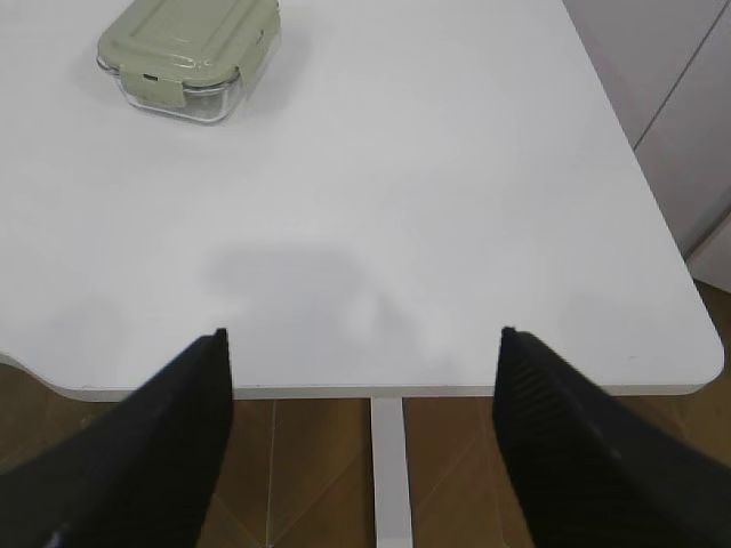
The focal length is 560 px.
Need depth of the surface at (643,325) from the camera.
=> Looks like 36.7 cm.
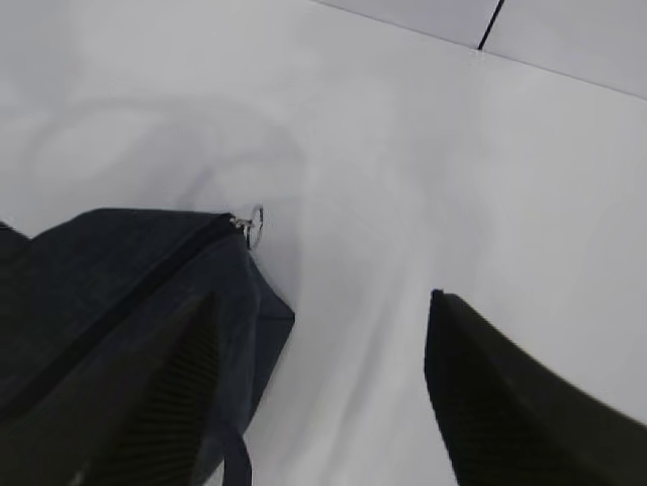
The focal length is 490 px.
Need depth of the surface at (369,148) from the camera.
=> Looks like 42.6 cm.
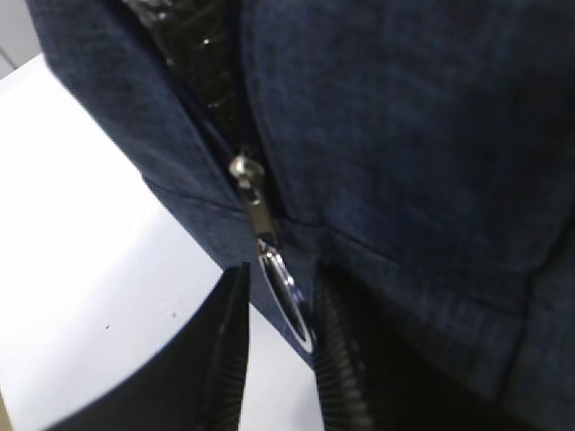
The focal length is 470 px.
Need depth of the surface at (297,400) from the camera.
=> Looks like 18.2 cm.
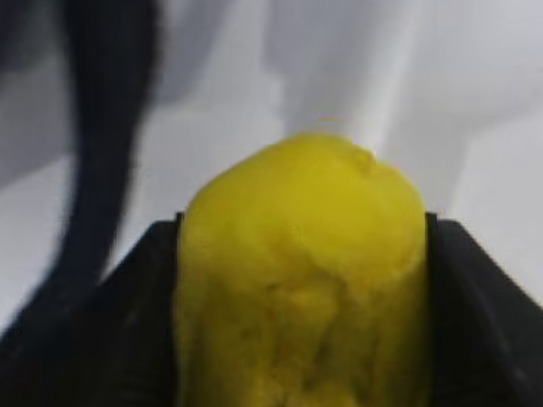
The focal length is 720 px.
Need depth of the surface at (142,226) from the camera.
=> Looks like 19.3 cm.
